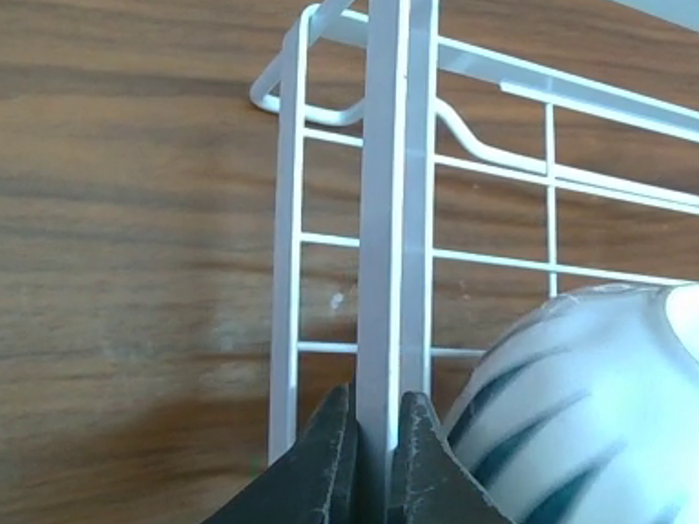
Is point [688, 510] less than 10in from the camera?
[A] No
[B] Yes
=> B
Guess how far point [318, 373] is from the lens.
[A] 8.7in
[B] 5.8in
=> A
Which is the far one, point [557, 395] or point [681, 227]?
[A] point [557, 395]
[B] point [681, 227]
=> B
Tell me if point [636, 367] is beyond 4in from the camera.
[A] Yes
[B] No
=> A
